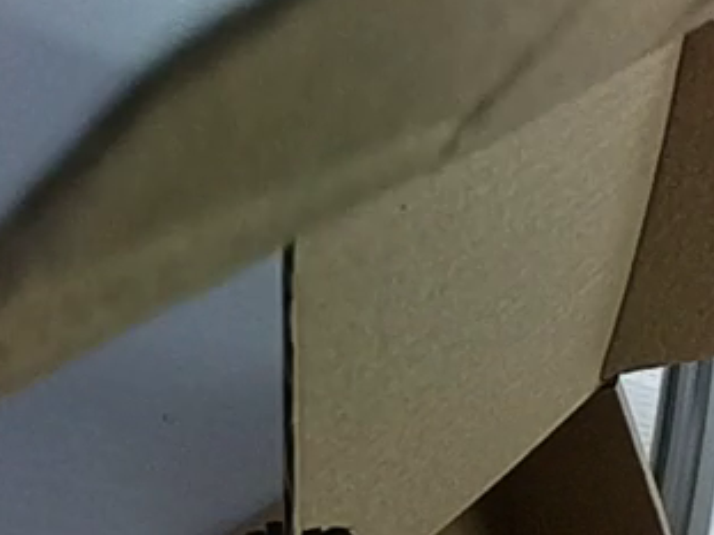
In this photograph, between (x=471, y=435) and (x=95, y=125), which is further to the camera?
(x=95, y=125)

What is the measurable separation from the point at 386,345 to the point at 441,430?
0.029 metres

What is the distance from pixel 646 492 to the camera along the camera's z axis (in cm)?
19.7

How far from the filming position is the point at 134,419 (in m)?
0.191

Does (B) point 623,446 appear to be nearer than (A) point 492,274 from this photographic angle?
No

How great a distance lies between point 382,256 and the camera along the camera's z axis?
0.344ft

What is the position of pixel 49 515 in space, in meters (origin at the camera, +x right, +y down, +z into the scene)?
(-0.075, 0.063, 0.178)

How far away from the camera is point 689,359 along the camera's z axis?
17.2cm

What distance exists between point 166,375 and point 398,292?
4.11 inches

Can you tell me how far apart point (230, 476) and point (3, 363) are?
0.067 metres

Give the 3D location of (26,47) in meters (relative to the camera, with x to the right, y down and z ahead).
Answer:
(-0.084, -0.055, 0.181)

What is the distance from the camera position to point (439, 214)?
0.109 metres

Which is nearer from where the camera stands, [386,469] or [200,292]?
[386,469]

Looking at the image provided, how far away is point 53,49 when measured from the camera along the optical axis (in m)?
0.185

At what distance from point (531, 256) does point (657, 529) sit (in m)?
0.116

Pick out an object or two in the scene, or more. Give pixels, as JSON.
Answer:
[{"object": "paper box", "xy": [458, 65]}]

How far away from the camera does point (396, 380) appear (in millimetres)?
119

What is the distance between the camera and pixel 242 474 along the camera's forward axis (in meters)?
0.205
